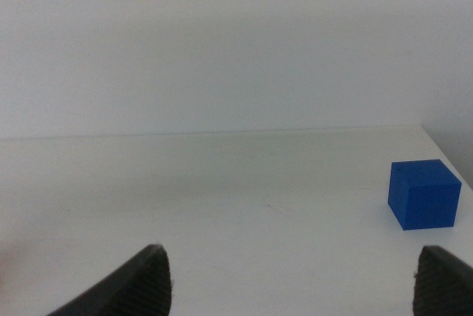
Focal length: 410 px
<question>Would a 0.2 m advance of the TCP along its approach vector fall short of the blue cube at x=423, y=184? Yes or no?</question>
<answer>yes</answer>
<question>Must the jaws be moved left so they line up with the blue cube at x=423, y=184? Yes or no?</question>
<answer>no</answer>
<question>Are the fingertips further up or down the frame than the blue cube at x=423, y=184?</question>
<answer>down</answer>
